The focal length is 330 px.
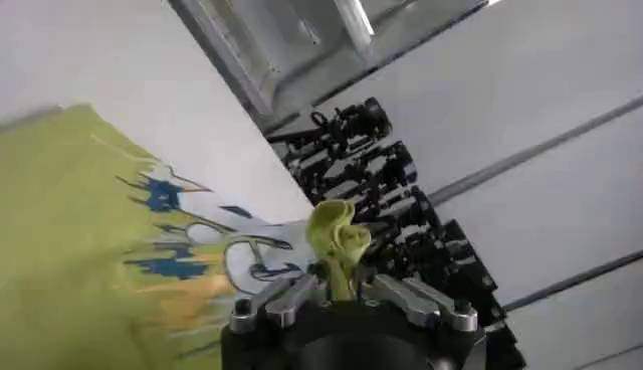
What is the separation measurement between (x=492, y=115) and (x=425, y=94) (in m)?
0.414

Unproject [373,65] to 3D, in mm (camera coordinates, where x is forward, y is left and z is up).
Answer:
(900, -138, 336)

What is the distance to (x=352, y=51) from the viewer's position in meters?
1.130

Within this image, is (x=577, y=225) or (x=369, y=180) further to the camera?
(x=577, y=225)

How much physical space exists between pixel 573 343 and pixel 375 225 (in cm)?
252.9

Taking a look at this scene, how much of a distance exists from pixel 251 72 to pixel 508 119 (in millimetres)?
1431

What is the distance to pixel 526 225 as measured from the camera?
219.8 centimetres

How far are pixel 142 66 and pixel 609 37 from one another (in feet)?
6.933

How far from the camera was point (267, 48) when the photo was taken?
4.215 feet

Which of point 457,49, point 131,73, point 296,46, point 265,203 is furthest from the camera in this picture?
point 457,49

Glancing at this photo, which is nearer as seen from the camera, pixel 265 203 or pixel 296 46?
pixel 265 203

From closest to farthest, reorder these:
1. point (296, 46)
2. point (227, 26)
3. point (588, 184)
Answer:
1. point (227, 26)
2. point (296, 46)
3. point (588, 184)

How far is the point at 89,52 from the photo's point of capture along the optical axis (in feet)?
0.915

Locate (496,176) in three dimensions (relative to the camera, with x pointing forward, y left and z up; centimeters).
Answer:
(196.9, -104.0, 7.7)

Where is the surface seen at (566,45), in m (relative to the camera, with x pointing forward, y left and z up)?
(1.598, -1.185, 0.698)

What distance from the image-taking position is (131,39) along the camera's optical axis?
1.149 feet

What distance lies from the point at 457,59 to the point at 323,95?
98.3 cm

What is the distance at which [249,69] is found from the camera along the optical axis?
104.0 cm

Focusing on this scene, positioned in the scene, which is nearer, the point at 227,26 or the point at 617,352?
the point at 227,26

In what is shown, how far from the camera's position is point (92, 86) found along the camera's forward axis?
26.3cm

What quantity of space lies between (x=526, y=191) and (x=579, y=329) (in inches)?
61.54

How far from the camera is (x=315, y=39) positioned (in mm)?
1284

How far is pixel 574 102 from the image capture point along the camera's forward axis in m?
1.765
